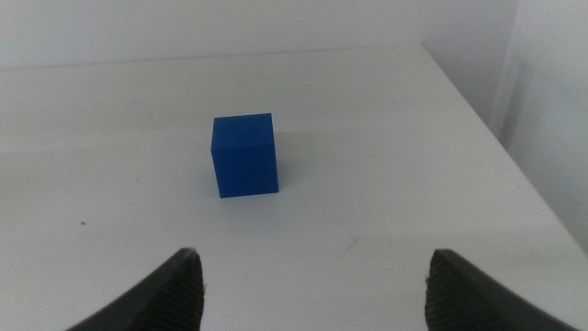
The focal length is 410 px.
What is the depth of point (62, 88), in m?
0.555
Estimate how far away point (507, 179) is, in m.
0.356
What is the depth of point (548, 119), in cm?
53.4
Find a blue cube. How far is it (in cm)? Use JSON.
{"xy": [242, 146], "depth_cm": 32.6}
